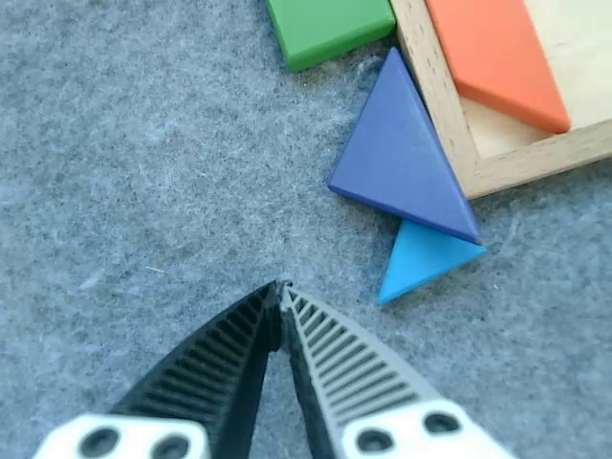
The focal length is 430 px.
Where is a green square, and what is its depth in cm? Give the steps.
Position in the image: (317, 31)
Edge pixels: (277, 35), (384, 35)
Size in the image = 384 - 277 = 107 px
Physical size ≈ 3.3 cm
Depth = focal length * physical size / size in the image = 430 * 3.3 / 107 = 13.3 cm
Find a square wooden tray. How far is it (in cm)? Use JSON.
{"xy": [495, 153], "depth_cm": 12.4}
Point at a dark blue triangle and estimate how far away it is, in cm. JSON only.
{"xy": [394, 167], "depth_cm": 12.1}
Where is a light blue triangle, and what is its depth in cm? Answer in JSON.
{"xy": [424, 253], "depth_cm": 12.2}
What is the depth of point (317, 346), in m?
0.097
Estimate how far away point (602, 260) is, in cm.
12.3
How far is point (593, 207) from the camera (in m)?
0.125
